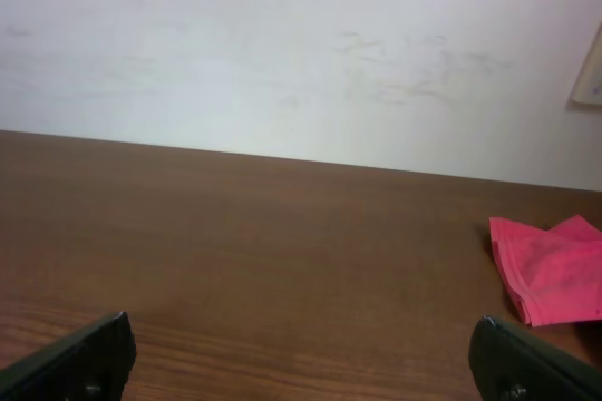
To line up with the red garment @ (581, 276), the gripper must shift right.
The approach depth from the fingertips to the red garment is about 21.0 cm.
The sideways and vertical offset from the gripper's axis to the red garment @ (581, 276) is 26.4 cm right and 13.7 cm down.
